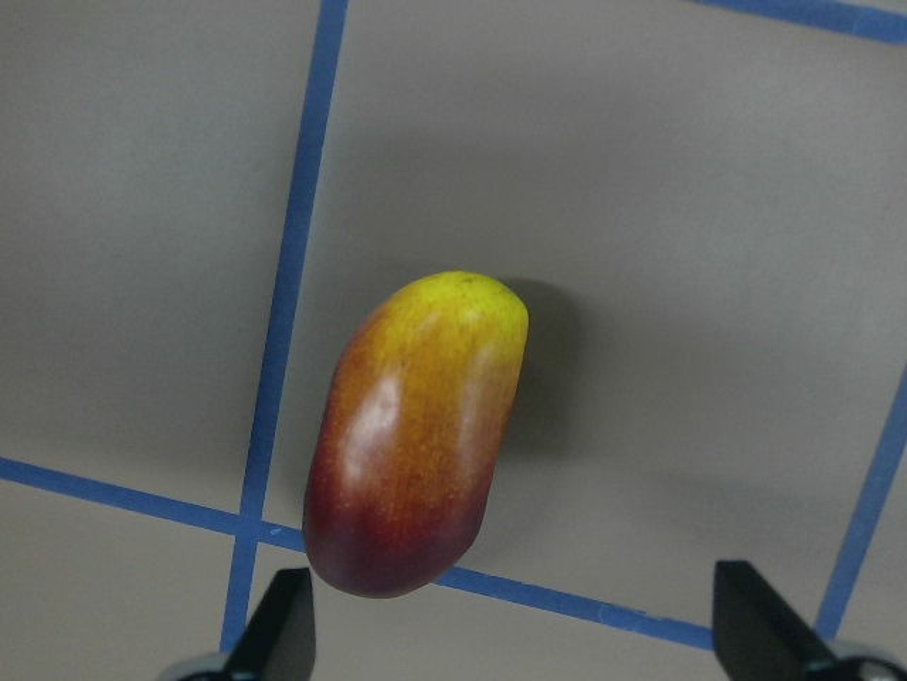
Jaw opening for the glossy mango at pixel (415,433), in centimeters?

5.8

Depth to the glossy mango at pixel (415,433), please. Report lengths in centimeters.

20.1

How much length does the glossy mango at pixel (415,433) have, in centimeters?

11.2

